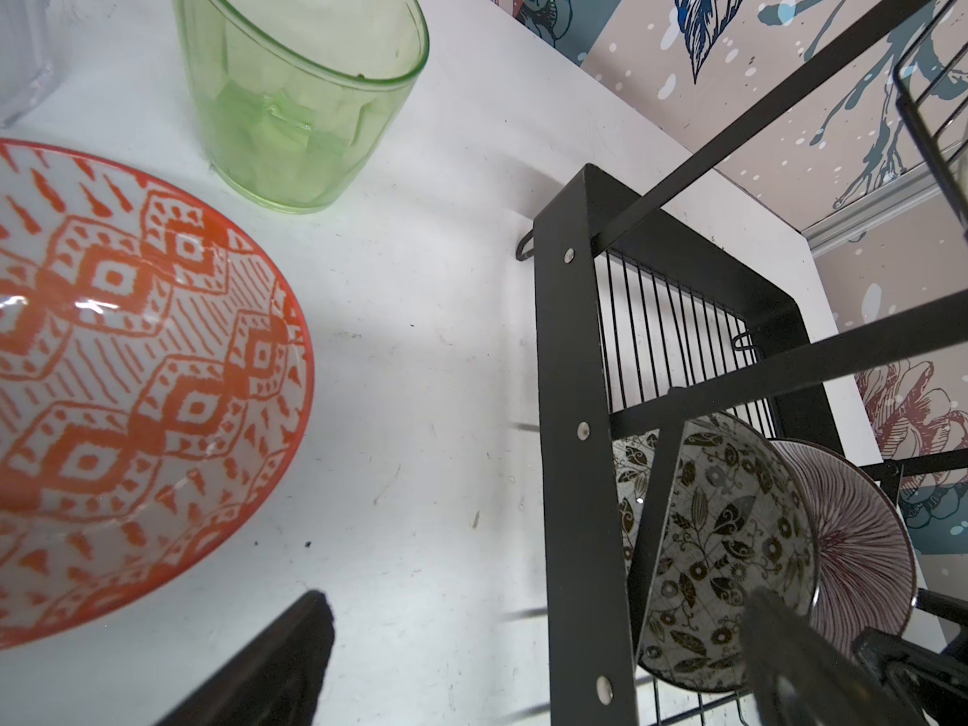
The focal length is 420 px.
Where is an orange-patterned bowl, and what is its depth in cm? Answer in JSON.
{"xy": [125, 377], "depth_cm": 14.6}
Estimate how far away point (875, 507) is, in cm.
20.8
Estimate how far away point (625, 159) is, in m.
0.440
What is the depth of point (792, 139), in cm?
60.7
